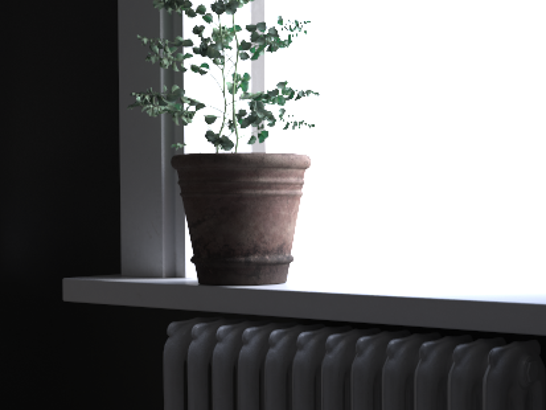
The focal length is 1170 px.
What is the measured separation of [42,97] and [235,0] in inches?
48.0

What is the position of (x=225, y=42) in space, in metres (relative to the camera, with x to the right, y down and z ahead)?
(-0.12, -0.43, 3.13)

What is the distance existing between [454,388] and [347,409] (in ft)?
1.24

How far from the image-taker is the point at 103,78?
378 cm

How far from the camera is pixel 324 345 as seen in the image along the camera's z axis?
2803 mm

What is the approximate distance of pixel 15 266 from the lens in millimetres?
4082

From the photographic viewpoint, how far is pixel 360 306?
2.75m

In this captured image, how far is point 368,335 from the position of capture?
2801 millimetres

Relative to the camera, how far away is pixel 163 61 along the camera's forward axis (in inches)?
127

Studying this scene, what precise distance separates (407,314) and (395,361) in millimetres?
124

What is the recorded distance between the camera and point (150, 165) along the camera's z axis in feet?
11.3

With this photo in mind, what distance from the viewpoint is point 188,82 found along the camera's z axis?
3404 mm

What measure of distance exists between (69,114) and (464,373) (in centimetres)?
189

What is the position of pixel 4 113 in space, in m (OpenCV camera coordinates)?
(-0.91, -0.31, 4.11)

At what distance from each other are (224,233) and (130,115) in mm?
635

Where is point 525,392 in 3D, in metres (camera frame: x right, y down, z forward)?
(0.55, 0.40, 2.49)

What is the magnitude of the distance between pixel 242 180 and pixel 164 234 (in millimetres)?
497

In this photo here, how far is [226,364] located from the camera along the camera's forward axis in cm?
293
